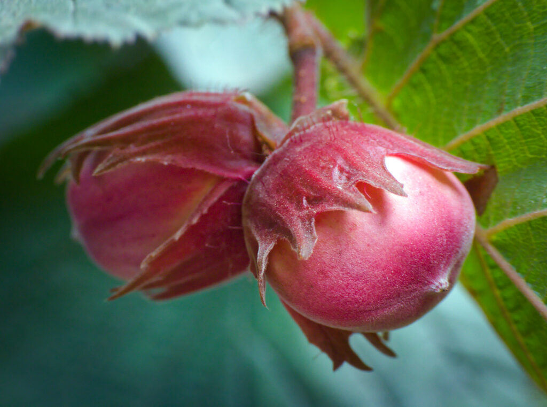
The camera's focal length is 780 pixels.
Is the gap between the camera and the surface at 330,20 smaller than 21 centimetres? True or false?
true
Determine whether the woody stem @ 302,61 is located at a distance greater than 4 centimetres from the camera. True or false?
true
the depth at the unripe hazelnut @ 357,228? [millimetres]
~58 millimetres
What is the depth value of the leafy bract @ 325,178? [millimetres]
~60 millimetres
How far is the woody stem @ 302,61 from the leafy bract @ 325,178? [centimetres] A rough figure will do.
~2 centimetres
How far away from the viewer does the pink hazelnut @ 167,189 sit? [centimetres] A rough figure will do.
~7 centimetres
